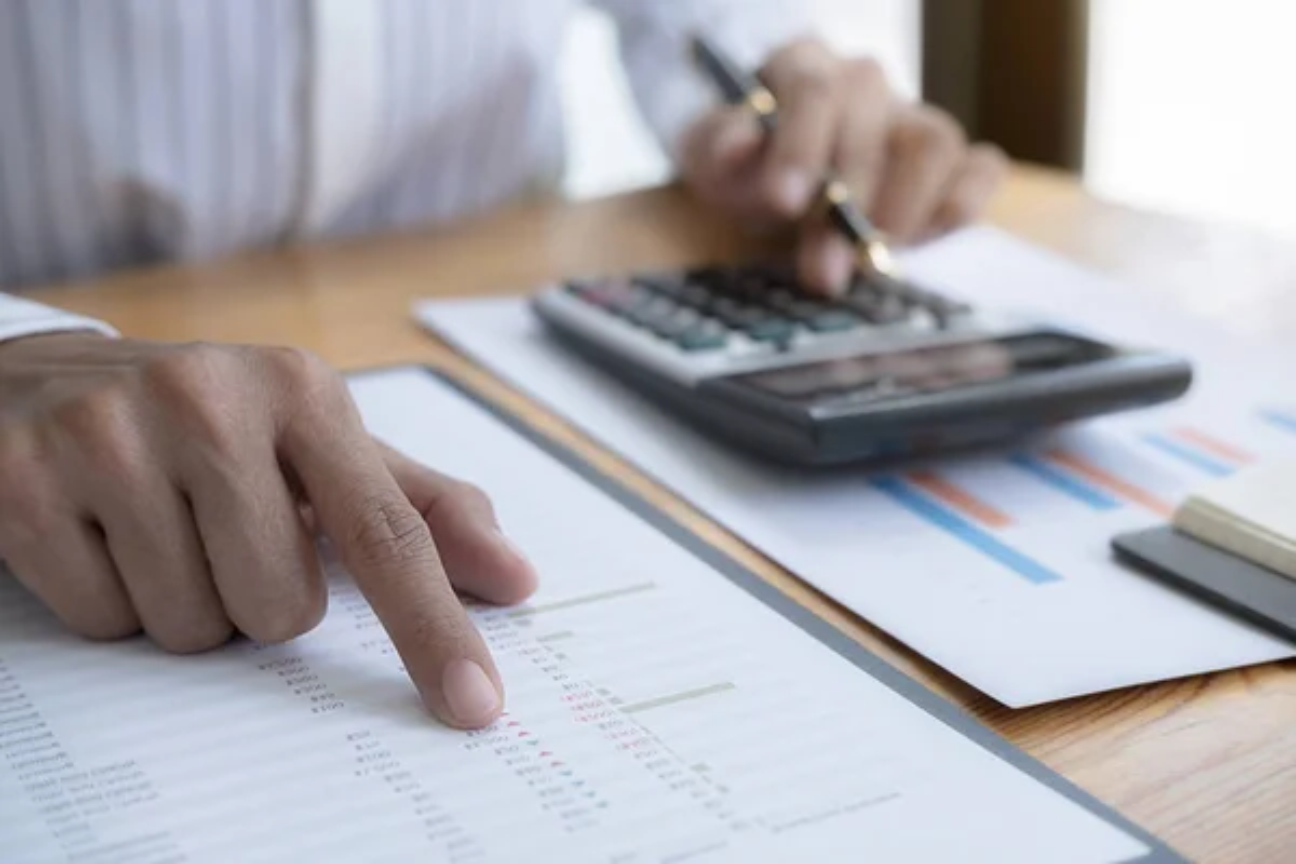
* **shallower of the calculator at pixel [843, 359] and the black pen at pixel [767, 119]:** the calculator
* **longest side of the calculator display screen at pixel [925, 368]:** 10.5 centimeters
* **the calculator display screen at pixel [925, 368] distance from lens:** 74.1 centimeters
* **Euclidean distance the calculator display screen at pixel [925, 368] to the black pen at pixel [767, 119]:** 20.0 centimeters
